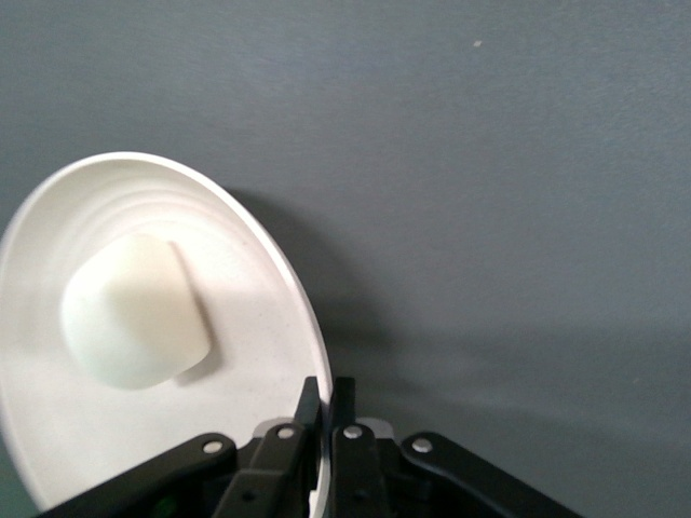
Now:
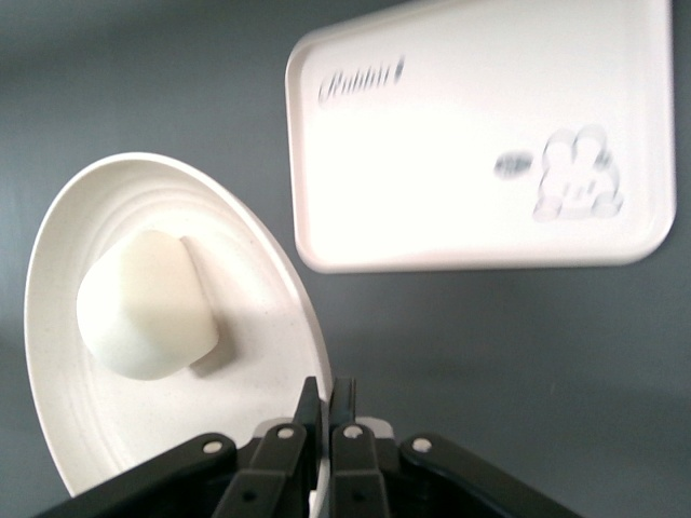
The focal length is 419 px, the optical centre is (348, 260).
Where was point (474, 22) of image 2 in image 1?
out of view
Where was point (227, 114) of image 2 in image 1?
out of view
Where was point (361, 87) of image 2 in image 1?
out of view
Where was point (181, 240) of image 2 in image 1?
moved
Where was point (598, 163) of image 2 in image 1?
out of view
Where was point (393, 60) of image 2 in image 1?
out of view
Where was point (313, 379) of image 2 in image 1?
on the gripper
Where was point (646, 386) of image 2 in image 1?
[659, 29]
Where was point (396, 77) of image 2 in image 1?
out of view
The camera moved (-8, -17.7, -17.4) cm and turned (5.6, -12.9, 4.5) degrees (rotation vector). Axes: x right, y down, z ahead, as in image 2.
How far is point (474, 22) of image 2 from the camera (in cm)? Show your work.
Same point in image 1: out of view, so can't triangulate
Depth ≈ 33.8 cm
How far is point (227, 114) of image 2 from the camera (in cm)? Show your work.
Same point in image 1: out of view, so can't triangulate
Depth ≈ 44.4 cm
